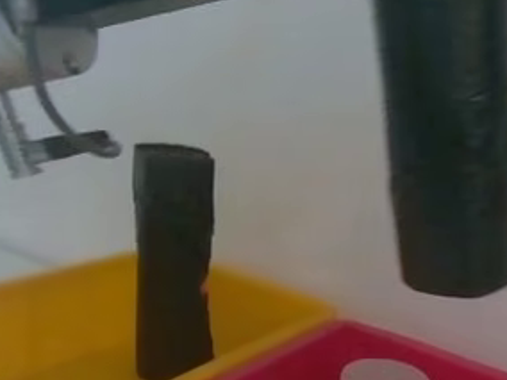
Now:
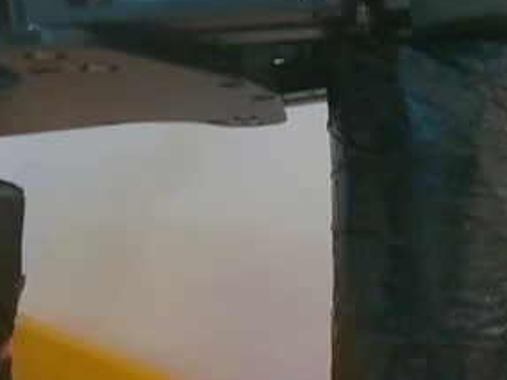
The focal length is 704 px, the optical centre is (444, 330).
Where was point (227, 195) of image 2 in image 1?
[367, 144]
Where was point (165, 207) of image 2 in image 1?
[315, 160]
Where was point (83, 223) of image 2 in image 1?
[248, 180]
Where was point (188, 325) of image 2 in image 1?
[340, 260]
